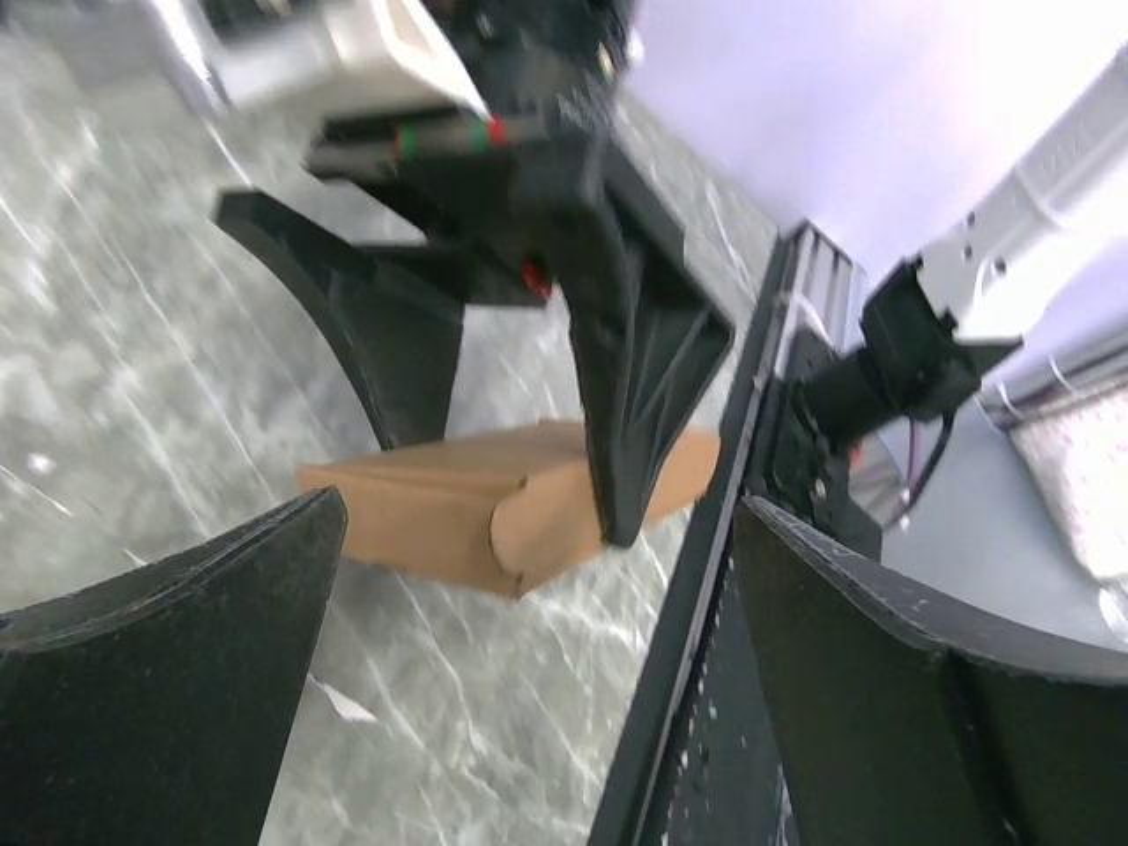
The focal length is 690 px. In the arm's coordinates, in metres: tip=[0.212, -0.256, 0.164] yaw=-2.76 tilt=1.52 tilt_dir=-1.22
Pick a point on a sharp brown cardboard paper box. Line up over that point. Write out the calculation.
Sharp brown cardboard paper box: pixel (487, 512)
Spot straight below the gripper: (455, 576)
Error right in the picture ≈ 0.000 m
Error up in the picture ≈ 0.011 m
Picture right, in the arm's axes = (cos(yaw), sin(yaw)) = (cos(-2.76), sin(-2.76)) = (-0.928, -0.372)
Picture up, in the arm's axes = (-sin(yaw), cos(yaw)) = (0.372, -0.928)
Move = error right × picture right + error up × picture up = 0.000 × (-0.928, -0.372) + 0.011 × (0.372, -0.928) = (0.004, -0.010) m
New position = tip + move = (0.212, -0.256) + (0.004, -0.010) = (0.216, -0.266) m
Distance to move = √(0.004² + (-0.010)²) = 0.011 m
Lined up to begin with (within 0.02 m)? 0.011 < 0.02, so yes
